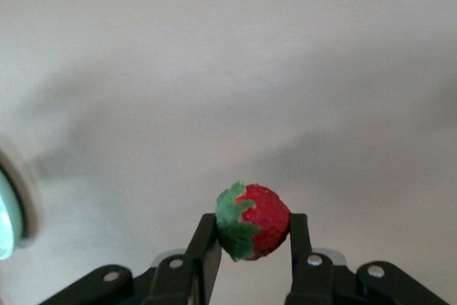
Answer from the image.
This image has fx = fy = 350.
Please work out how wide the strawberry is.
roughly 1.2 inches

Taking depth into account, what's the distance between the strawberry at (252, 213) and the pale mint-green plate at (3, 213)?
roughly 22.1 inches

